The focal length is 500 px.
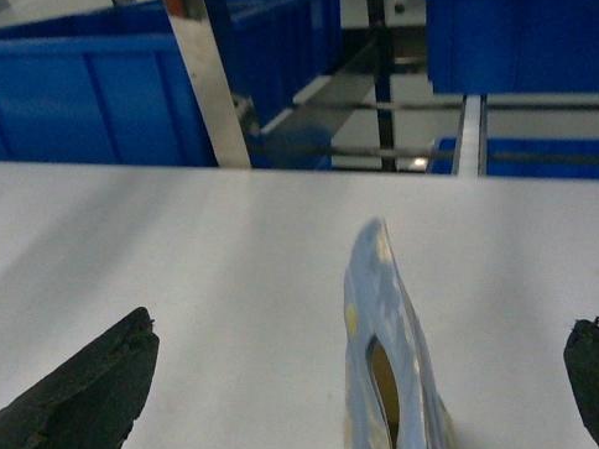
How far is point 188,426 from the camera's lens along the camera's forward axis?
0.306 meters

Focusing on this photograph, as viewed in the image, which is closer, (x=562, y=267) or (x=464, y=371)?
(x=464, y=371)

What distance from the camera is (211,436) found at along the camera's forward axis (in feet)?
0.978

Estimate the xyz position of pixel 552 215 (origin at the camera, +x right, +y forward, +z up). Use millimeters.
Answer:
(197, 381, 7)

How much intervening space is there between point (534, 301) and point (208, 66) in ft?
1.063

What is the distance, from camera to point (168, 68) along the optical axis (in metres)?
0.544

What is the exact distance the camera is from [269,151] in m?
0.555

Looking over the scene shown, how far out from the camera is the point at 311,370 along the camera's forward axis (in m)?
0.318

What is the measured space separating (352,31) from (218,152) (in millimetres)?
718

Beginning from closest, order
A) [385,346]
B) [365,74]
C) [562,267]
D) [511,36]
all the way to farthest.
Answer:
[385,346] < [562,267] < [511,36] < [365,74]

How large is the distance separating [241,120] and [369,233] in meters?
0.329

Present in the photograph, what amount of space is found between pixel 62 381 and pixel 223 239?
35.5 cm

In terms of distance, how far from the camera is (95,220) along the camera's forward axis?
488 millimetres

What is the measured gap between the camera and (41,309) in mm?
407

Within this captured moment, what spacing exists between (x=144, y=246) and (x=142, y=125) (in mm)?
209

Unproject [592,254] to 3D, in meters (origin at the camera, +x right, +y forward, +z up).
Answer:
(0.207, 0.345, -0.021)

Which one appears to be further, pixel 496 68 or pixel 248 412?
pixel 496 68

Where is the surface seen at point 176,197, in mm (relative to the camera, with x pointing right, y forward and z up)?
(-120, 489, 27)

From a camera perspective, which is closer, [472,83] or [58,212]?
[58,212]

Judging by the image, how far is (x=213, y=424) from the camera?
0.303m

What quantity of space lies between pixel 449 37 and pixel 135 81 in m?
0.488

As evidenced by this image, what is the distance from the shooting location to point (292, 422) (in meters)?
0.294

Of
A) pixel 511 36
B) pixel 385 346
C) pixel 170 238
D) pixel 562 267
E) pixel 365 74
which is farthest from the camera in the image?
pixel 365 74
